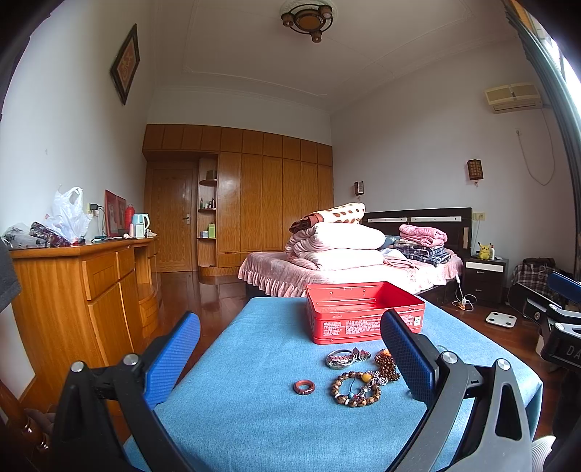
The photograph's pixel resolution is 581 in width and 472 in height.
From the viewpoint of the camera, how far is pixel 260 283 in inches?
80.70

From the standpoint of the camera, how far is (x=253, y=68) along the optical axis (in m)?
2.729

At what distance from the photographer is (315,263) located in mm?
1464

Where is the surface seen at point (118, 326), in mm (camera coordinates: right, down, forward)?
(-783, 360, 746)

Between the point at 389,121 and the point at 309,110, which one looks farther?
the point at 309,110

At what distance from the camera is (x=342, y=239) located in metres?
1.459

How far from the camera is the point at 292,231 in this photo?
5.748 ft

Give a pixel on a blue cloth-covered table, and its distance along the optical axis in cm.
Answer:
[254,410], 21.7 cm

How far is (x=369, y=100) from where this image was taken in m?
3.232

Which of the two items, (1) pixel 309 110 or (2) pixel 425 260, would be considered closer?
(2) pixel 425 260

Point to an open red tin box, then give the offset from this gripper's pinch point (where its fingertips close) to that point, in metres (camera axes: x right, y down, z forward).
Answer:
(363, 312), offset (0.137, 0.087, 0.263)

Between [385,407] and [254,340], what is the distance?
280mm

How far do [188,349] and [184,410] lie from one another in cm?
20.2

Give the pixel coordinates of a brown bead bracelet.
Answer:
(354, 389)

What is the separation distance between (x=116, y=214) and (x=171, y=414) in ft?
7.858

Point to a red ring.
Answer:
(304,386)

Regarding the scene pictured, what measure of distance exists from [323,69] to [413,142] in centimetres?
185.2

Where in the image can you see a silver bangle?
(339, 358)

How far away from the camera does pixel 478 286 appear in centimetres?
162.1

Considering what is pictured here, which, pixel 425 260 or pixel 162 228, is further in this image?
pixel 162 228

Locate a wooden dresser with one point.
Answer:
[84, 290]

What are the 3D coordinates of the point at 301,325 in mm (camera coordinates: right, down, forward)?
(26, 178, 492)

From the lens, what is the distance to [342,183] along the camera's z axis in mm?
4086
